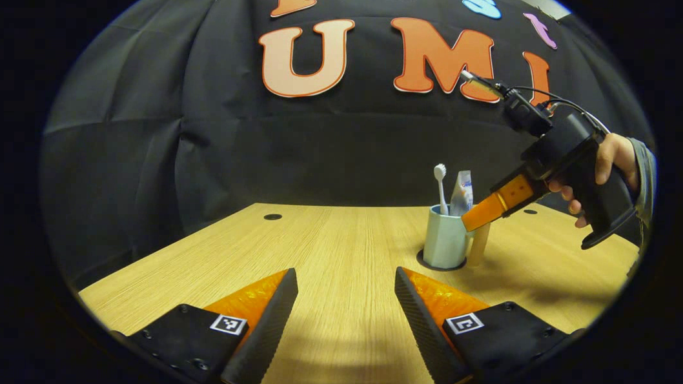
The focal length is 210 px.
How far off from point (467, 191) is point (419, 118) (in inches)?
14.63

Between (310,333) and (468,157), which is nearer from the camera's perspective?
(310,333)

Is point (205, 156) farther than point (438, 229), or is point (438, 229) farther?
point (205, 156)

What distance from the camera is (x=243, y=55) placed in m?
0.503

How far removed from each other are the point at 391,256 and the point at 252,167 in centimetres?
52.1

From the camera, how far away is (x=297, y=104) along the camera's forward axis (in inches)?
22.12

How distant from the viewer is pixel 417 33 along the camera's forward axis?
0.435 metres

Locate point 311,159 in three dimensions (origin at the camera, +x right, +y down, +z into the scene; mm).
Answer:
(-92, -111, 619)

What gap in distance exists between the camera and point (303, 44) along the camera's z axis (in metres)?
0.480

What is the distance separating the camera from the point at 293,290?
136mm

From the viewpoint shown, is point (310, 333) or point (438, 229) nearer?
point (310, 333)

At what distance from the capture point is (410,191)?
0.636 meters

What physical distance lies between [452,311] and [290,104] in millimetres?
645

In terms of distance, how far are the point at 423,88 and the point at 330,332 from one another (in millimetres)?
679

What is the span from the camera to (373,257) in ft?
1.241

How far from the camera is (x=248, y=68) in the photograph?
529 mm

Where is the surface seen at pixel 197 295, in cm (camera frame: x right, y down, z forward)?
(-21.6, 17.9, 21.6)
